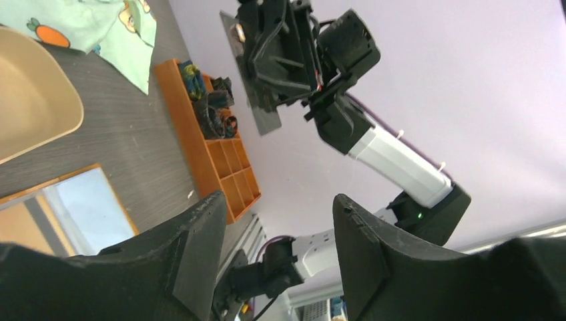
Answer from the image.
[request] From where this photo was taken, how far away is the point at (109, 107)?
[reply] 16.1 inches
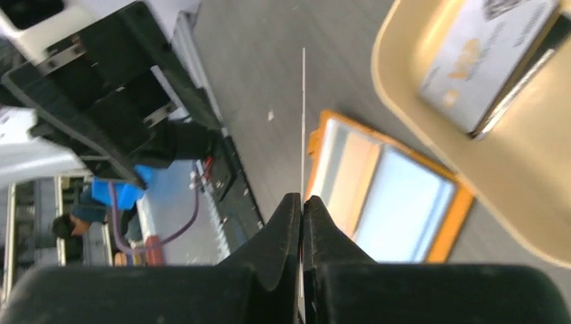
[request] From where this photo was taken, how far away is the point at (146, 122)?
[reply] 13.4 inches
